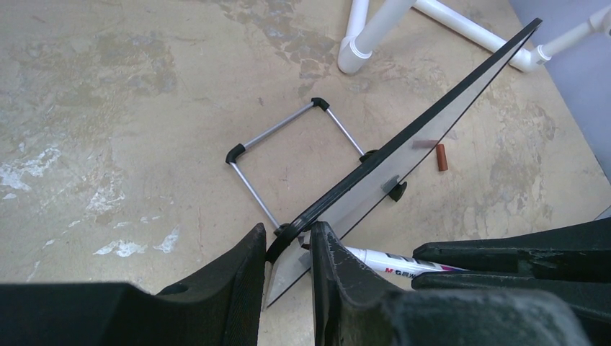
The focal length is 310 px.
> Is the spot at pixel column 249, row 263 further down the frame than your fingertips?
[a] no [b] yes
b
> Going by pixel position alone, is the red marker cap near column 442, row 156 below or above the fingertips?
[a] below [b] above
b
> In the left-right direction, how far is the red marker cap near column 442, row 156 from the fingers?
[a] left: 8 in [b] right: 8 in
b
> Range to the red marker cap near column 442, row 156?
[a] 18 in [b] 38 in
a
